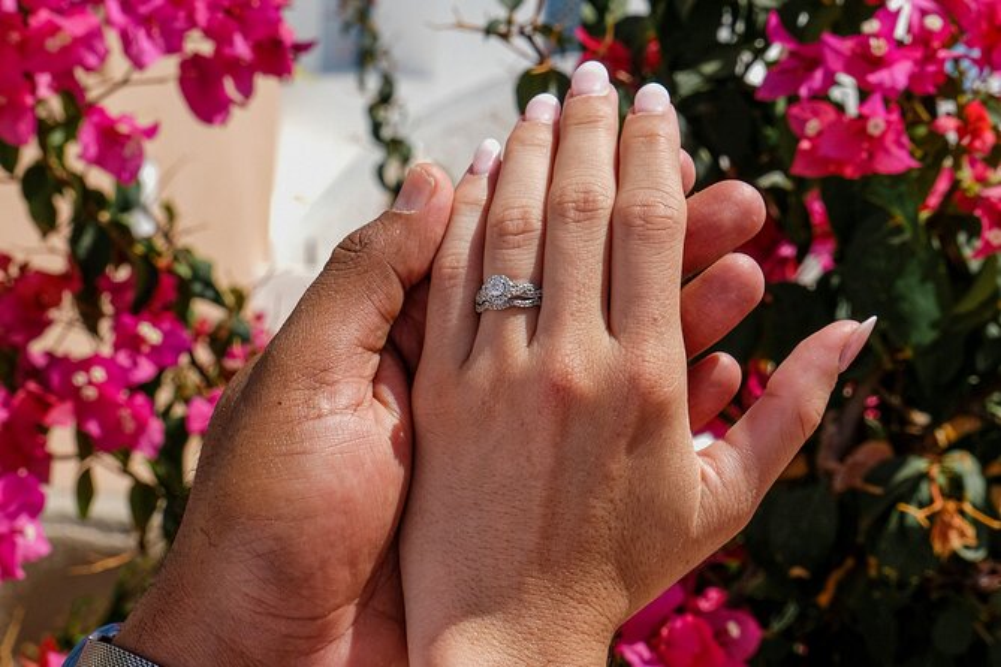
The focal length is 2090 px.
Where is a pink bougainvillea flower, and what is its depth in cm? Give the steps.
Location: (850, 139)
Edges: (793, 132), (910, 144)
Span in the image = sqrt((910 - 793)**2 + (144 - 132)**2) = 118 px
Actual span ~ 4.4 cm
Distance = focal length * actual span / span in the image = 2090 * 4.4 / 118 = 77.9 cm
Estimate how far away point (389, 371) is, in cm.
61.5
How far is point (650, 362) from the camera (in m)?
0.568
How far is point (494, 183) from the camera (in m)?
0.621
